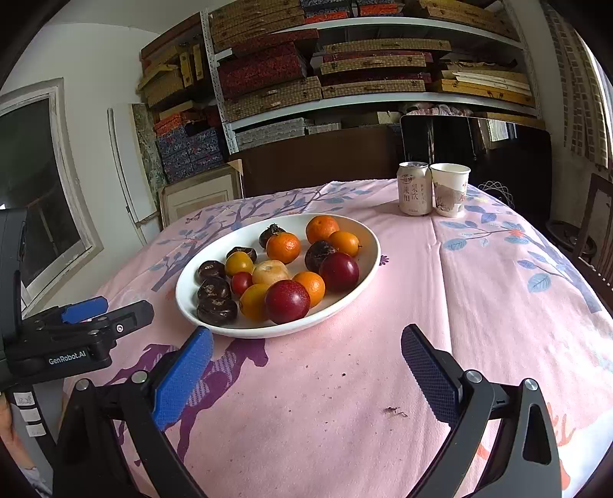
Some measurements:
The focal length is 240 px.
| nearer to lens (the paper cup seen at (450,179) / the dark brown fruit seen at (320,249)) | the dark brown fruit |
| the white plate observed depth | 38.1 cm |
